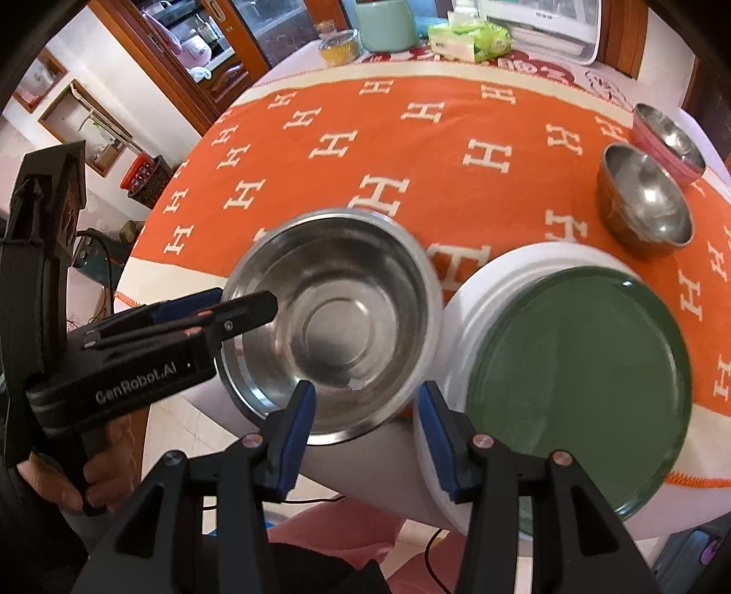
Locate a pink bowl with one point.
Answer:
(667, 142)

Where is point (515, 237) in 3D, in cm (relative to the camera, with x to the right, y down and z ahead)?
(11.8, -6.1, 19.4)

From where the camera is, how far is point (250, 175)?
0.300 metres

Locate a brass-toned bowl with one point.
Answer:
[644,201]

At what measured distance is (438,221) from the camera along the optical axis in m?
0.215

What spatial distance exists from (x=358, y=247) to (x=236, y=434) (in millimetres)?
182

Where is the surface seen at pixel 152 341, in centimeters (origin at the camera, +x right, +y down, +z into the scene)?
(-8.0, 1.0, 8.1)

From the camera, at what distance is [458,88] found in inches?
10.57

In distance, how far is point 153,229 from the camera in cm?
34.2

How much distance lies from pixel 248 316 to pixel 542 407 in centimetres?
17.0

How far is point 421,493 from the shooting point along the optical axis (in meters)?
0.160

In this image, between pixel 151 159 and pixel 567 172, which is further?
pixel 151 159

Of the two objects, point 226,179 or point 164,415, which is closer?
point 226,179

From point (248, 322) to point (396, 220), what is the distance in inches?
5.86

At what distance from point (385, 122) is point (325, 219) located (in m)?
0.190

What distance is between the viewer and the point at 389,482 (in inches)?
6.58

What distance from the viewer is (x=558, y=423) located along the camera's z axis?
0.414 ft

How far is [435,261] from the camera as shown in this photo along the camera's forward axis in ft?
0.672

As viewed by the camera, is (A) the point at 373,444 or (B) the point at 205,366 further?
(A) the point at 373,444
